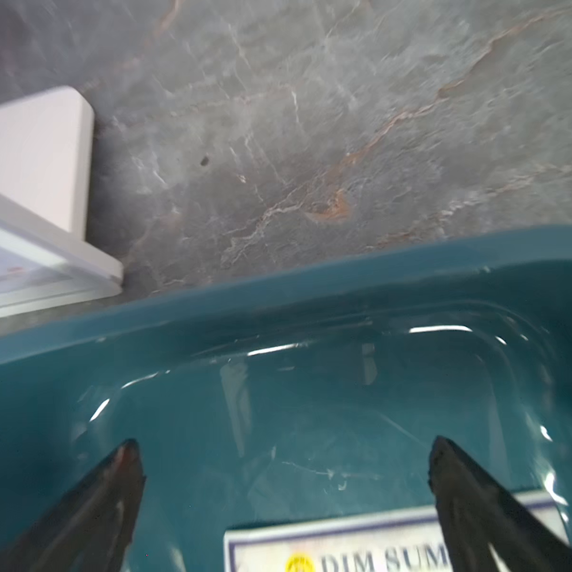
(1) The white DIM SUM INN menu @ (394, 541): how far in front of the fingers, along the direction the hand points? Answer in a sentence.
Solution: For the fingertips to be even with the white DIM SUM INN menu @ (394, 541), the arm must advance 0.012 m.
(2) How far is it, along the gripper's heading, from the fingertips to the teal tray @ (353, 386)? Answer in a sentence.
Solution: The along-axis distance from the fingertips to the teal tray works out to 0.045 m.
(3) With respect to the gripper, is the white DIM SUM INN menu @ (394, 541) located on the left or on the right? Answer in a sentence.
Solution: The white DIM SUM INN menu @ (394, 541) is positioned to the gripper's right.
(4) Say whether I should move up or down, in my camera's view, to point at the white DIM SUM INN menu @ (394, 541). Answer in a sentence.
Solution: In the camera picture, the vertical way to aim at the white DIM SUM INN menu @ (394, 541) is down.
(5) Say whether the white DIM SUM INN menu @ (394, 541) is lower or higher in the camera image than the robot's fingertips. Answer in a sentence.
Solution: The white DIM SUM INN menu @ (394, 541) is lower in the camera image.
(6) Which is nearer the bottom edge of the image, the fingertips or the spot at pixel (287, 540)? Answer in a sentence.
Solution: The spot at pixel (287, 540) is closer to the bottom edge than the fingertips.
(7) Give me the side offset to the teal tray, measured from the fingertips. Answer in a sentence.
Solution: For the fingers to line up with the teal tray, the hand should shift 0.030 m right.
